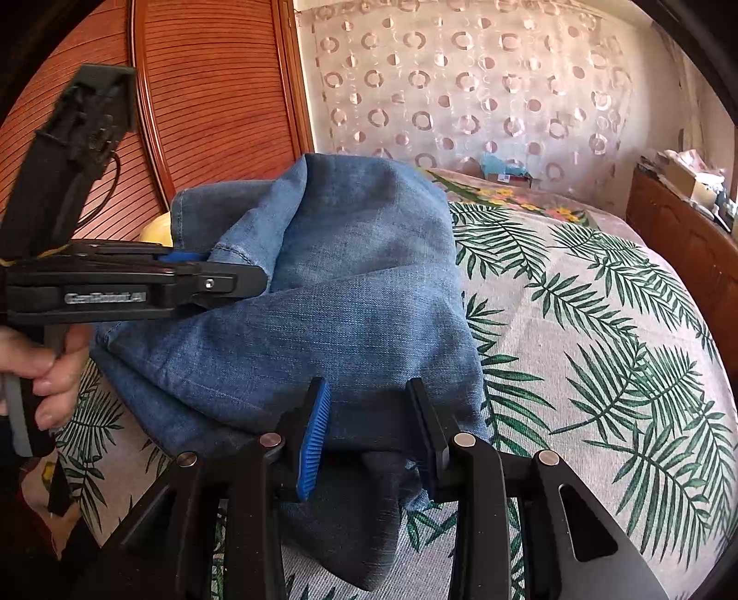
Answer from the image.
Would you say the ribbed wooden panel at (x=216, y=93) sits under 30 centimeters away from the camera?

No

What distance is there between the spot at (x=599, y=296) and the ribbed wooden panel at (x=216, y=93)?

108.6 centimeters

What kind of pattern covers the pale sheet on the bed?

Green palm-like leaves

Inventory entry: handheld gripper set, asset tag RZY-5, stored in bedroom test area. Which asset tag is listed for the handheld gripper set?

The asset tag listed is RZY-5.

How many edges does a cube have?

12 edges

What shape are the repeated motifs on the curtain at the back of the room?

They are round, mostly rings and dots.

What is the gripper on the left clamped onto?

Blue denim fabric

